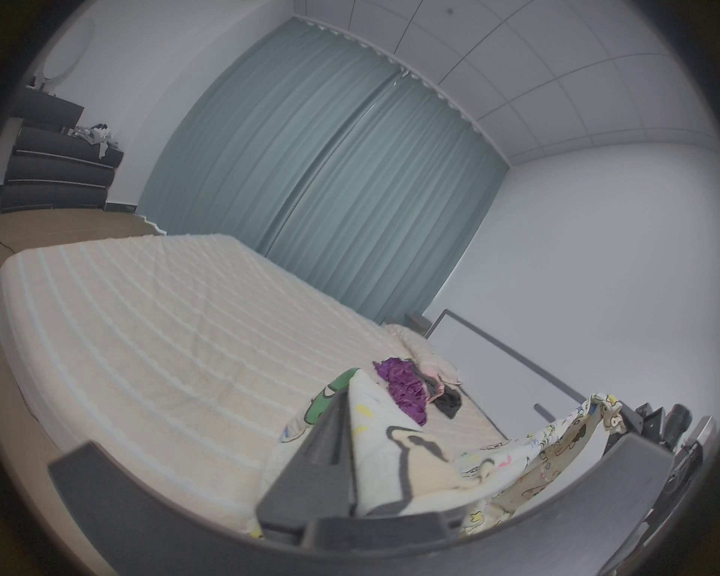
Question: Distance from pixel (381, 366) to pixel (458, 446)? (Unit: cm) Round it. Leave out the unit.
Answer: 46

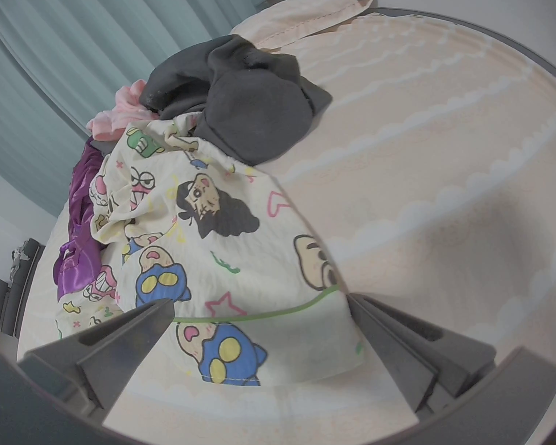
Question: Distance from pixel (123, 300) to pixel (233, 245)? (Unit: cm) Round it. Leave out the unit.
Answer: 10

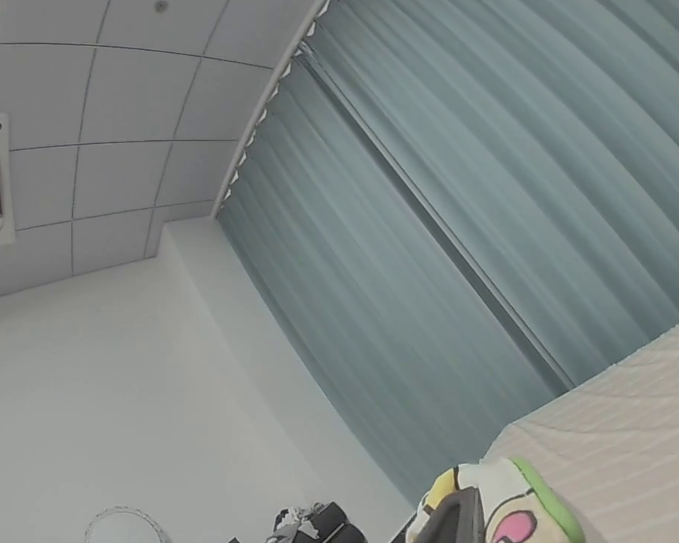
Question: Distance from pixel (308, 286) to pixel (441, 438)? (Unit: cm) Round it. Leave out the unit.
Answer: 130

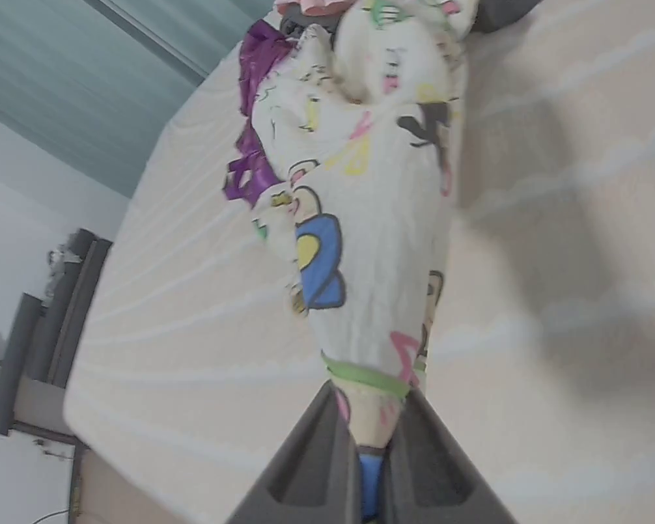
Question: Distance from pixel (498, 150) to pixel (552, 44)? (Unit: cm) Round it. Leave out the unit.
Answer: 11

